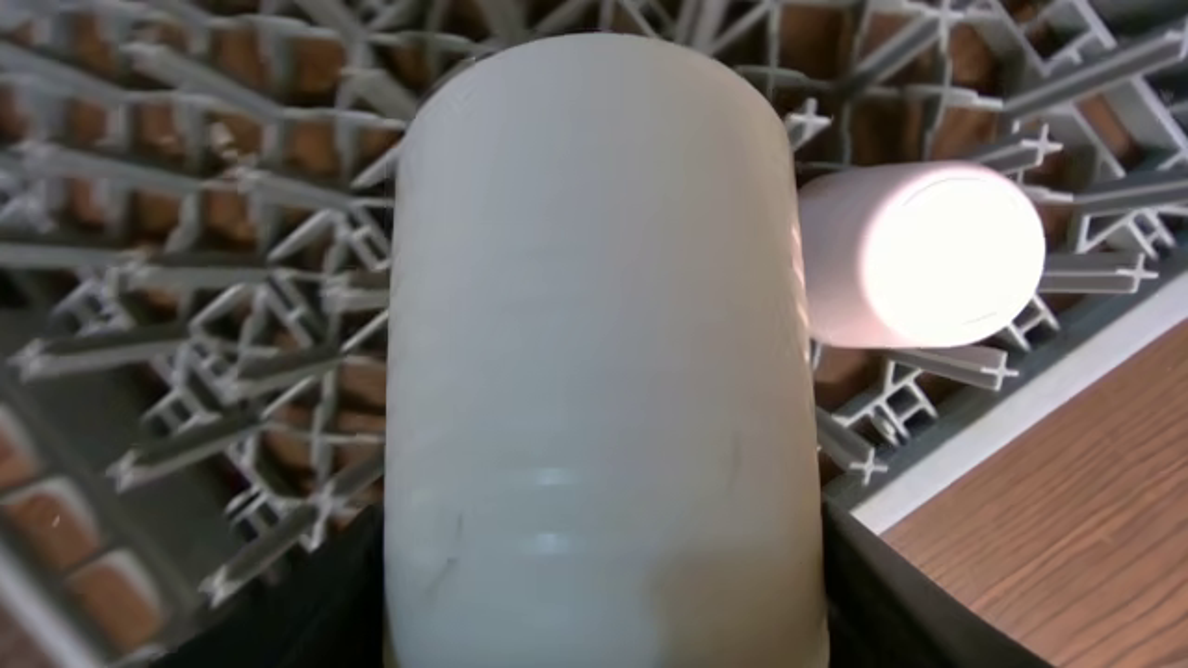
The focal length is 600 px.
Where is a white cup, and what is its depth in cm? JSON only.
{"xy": [604, 318], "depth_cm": 7.4}
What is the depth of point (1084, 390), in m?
0.292
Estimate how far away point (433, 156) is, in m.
0.088
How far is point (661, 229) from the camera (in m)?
0.077
